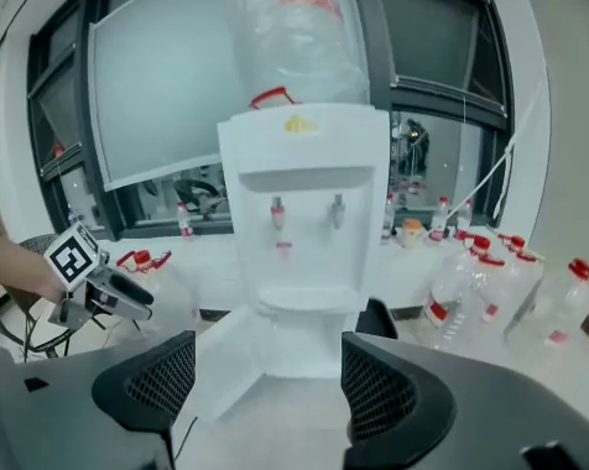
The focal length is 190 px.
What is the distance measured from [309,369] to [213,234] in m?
0.821

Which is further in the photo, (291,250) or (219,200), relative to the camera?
(219,200)

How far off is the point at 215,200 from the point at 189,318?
0.702 m

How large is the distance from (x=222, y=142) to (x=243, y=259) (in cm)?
23.8

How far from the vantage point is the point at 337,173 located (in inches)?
12.75

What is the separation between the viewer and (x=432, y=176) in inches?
38.11

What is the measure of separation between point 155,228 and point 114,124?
72.3cm

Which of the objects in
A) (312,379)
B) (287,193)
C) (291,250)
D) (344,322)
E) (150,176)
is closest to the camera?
(287,193)

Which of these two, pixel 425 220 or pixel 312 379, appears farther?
pixel 425 220

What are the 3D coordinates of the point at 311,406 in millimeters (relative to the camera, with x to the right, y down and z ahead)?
(74, 584, 508)

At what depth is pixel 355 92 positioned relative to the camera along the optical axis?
771mm

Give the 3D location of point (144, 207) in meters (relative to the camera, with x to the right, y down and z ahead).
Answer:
(-1.047, -0.205, 1.065)

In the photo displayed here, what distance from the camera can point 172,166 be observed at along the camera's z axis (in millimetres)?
887

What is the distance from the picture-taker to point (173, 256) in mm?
819

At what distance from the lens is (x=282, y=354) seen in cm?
57.6

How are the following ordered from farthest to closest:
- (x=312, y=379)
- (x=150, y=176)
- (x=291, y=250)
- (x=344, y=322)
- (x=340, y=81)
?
(x=150, y=176) > (x=340, y=81) > (x=312, y=379) > (x=344, y=322) > (x=291, y=250)

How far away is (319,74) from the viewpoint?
73.4cm

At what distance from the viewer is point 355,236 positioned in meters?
0.390

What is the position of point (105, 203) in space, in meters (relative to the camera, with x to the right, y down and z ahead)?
(-1.239, -0.223, 0.876)

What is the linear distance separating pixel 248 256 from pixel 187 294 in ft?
1.487

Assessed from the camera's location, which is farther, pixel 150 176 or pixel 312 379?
pixel 150 176

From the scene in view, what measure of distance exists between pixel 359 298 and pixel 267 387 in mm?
491

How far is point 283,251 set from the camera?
410 millimetres
